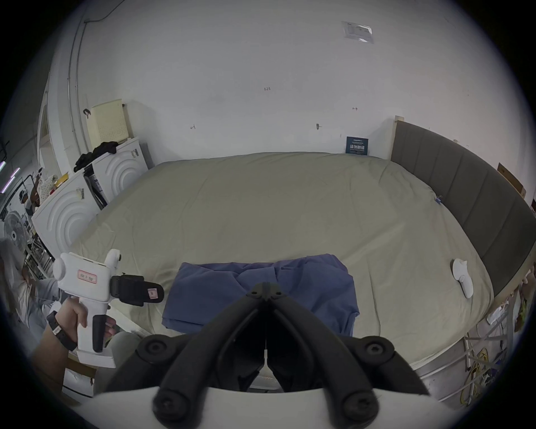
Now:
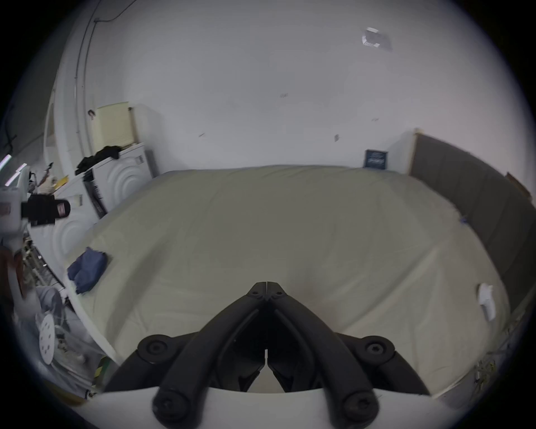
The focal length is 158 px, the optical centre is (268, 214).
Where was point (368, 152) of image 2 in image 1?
[348, 138]
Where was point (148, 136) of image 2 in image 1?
[142, 130]
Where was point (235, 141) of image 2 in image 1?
[224, 132]
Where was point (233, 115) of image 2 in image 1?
[221, 108]
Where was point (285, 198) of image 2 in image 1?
[265, 181]
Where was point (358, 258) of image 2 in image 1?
[321, 226]
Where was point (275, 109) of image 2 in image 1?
[260, 101]
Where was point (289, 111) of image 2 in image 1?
[273, 102]
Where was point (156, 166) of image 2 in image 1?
[151, 158]
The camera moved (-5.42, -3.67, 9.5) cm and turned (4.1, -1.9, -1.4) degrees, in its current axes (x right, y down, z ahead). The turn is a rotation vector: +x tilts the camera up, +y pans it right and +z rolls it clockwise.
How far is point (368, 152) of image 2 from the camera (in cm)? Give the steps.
Match in image 1: (348, 138)
Lens distortion: too large to triangulate
Estimated depth ≈ 90.5 cm
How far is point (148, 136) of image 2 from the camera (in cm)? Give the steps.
Match in image 1: (142, 130)
Lens distortion: too large to triangulate
Estimated depth ≈ 111.7 cm
